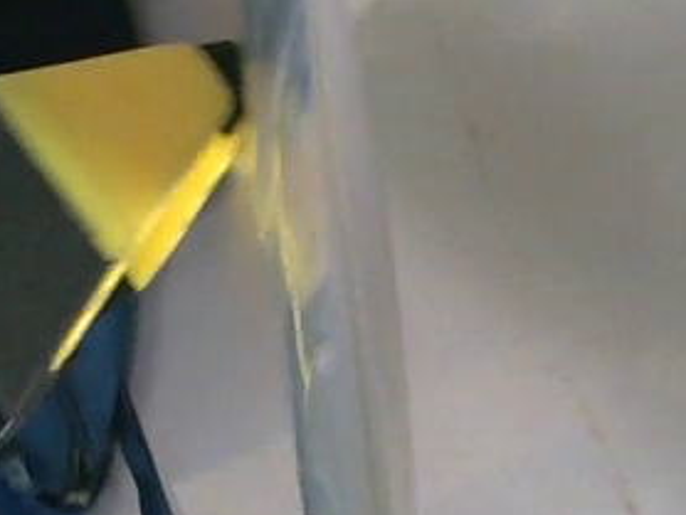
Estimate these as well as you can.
pixel (33, 186) camera depth: 6.3 in
pixel (13, 321) or pixel (405, 511) nearer camera: Pixel (13, 321)
pixel (351, 43) camera distance: 7.8 in
pixel (484, 498) distance from viewpoint: 7.9 in
lens-to-pixel (297, 198) distance: 9.0 in
pixel (526, 498) distance from viewpoint: 7.4 in
line length pixel (351, 43) to pixel (13, 321): 3.4 in
